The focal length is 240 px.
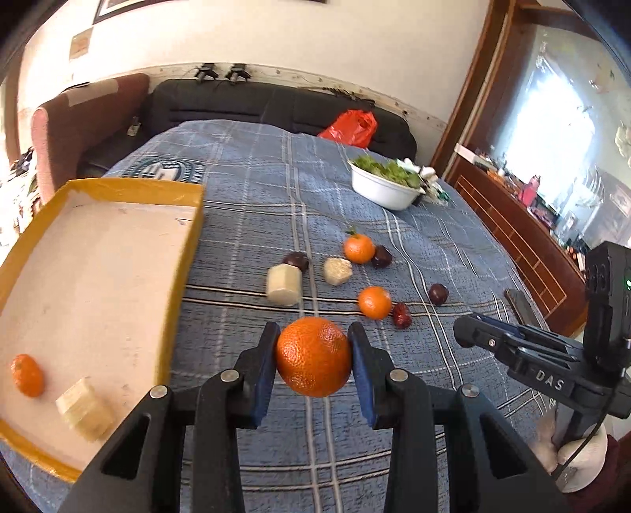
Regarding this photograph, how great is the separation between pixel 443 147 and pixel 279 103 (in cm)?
118.6

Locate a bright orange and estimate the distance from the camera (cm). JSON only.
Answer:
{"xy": [313, 356], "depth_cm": 9.4}

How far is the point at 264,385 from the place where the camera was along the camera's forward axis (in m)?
0.081

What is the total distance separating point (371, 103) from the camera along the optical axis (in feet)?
4.522

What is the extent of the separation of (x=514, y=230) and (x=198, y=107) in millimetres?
1845

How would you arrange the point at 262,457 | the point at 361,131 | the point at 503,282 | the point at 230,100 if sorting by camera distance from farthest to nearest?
the point at 230,100, the point at 361,131, the point at 503,282, the point at 262,457

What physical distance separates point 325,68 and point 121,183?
1650mm

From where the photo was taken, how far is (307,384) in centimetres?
9.4

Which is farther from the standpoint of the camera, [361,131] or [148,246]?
[361,131]

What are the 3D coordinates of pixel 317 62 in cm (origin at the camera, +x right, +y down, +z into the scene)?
(1.8, -138.8, 122.5)

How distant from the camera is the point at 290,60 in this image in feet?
3.942

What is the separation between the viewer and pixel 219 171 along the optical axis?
36.8 cm

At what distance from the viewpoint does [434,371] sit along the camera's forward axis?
21.3 centimetres

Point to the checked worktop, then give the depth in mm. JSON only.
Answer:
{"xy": [420, 355], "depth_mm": 224}

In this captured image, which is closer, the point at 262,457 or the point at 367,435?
the point at 262,457

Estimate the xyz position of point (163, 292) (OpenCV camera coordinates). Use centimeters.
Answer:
(-14.1, 2.5, 19.5)

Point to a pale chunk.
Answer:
(84,408)

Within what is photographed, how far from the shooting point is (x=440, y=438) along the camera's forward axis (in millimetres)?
153

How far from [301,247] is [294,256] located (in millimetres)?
47

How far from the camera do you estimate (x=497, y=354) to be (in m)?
0.130

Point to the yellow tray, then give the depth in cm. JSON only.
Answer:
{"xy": [173, 300], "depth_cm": 15.9}
